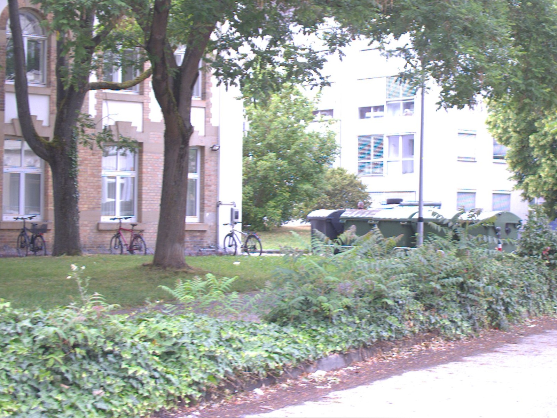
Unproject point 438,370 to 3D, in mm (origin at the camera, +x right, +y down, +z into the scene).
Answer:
(1443, 1442, 10721)

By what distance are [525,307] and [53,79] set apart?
20.7 meters

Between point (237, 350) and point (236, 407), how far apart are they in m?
0.69

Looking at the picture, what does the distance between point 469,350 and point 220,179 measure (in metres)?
23.7

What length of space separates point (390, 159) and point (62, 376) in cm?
5785

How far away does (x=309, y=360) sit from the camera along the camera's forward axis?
9.56 meters

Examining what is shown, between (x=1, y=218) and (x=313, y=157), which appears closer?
(x=1, y=218)

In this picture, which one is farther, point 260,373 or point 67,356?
point 260,373

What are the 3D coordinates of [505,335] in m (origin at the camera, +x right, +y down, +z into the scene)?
(2.69, 1.48, 14.05)

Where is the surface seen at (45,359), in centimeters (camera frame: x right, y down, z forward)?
(-137, 88, 703)

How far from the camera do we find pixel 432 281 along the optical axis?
13296 millimetres

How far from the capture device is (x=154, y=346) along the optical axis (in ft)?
27.0

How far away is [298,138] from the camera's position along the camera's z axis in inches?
2050

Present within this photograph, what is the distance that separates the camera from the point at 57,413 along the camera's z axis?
6.77 m

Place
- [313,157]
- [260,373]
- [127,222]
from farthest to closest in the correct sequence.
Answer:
[313,157], [127,222], [260,373]

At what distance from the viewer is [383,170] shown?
212 ft

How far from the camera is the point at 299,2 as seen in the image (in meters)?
12.3

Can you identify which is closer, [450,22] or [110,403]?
[110,403]

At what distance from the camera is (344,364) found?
1015cm

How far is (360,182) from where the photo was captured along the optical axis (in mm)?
60492

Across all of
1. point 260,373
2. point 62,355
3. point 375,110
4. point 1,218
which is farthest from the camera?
point 375,110

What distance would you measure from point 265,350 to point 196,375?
4.56ft

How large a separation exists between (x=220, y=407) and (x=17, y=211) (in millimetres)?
25487
